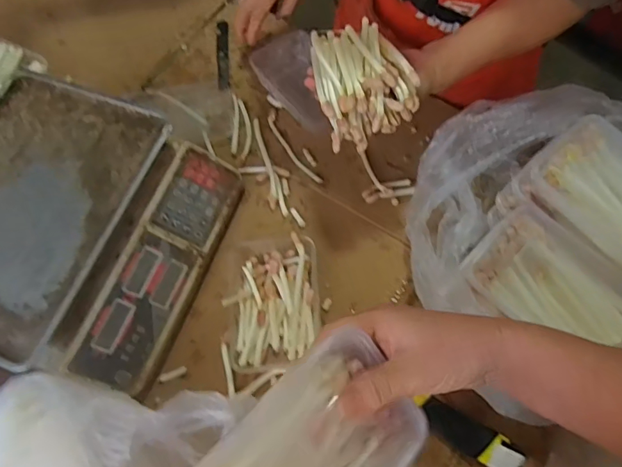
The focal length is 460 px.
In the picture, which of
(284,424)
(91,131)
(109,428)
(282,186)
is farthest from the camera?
(282,186)

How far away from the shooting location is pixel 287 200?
67.2 cm

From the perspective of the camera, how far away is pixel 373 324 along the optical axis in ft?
1.099

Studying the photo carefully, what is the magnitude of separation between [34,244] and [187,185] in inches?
7.32

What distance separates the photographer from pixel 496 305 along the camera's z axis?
0.458 m

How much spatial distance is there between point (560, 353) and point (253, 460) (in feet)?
0.712

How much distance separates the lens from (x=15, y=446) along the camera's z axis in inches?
15.51

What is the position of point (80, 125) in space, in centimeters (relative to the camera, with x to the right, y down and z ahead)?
(-29.1, -13.7, 60.6)

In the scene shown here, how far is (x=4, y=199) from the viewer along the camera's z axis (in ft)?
1.873

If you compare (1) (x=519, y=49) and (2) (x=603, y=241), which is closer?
(2) (x=603, y=241)

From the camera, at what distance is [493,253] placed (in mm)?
470

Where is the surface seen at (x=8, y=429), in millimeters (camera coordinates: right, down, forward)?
(-249, 162, 400)

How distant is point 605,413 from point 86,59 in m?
0.821

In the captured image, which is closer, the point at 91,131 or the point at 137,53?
the point at 91,131

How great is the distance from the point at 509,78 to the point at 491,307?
0.398 metres

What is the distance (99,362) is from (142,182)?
0.722 ft

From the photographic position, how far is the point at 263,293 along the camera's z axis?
60.2cm

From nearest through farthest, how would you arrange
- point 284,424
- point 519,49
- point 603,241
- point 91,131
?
point 284,424, point 603,241, point 519,49, point 91,131

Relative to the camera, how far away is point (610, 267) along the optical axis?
0.458 metres

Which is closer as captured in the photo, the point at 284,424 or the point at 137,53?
the point at 284,424

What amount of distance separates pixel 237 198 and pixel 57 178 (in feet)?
0.712

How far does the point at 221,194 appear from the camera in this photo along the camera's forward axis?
64.2 centimetres

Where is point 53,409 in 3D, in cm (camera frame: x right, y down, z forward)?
(-21.3, 14.6, 40.0)
